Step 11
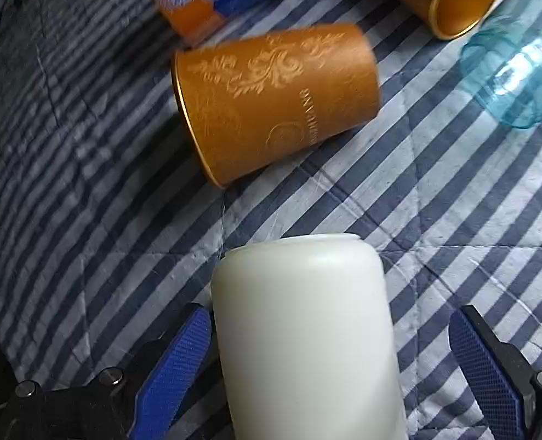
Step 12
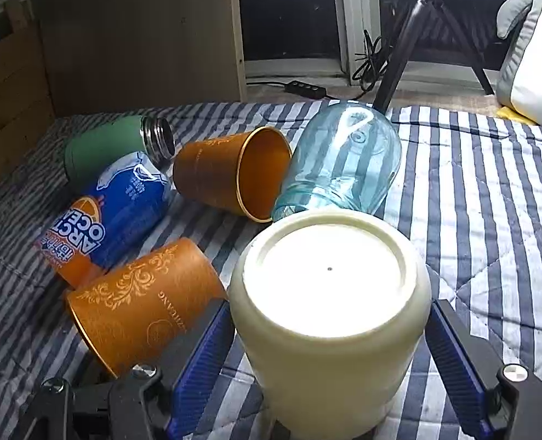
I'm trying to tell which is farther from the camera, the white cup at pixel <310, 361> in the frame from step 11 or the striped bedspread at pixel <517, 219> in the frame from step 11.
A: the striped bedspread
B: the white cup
A
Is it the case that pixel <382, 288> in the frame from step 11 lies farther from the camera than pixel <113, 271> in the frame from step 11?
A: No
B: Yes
A
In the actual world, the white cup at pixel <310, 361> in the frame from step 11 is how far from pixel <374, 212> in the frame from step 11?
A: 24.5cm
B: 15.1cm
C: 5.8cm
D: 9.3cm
D
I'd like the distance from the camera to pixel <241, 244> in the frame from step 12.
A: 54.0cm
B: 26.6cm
B
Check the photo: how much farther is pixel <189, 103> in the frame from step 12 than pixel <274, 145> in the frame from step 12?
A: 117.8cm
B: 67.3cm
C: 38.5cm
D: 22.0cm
D
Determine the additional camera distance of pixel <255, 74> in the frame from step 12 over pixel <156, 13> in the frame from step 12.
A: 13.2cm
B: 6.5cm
A
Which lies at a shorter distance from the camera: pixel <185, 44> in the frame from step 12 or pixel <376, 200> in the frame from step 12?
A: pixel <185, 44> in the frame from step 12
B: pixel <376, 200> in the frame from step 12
B
